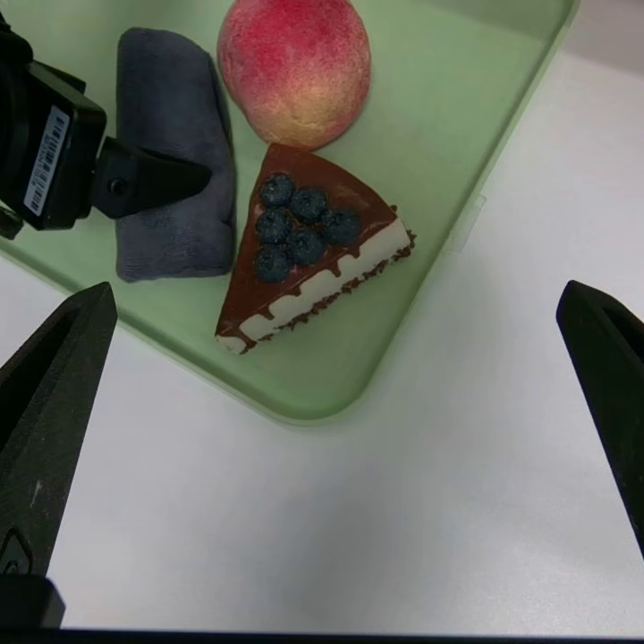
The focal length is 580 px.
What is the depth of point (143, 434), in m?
0.29
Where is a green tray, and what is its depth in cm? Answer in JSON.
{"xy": [461, 50], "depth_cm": 29.4}
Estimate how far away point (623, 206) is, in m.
0.26
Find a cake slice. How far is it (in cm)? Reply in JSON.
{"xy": [326, 233], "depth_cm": 23.8}
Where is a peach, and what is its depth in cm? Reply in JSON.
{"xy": [293, 50], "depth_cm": 24.0}
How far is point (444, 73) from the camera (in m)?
0.29
